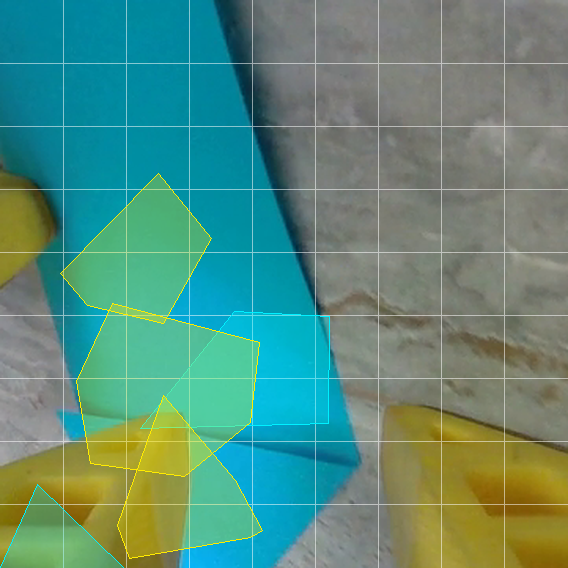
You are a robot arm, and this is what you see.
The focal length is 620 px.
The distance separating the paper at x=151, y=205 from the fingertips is 51 mm.
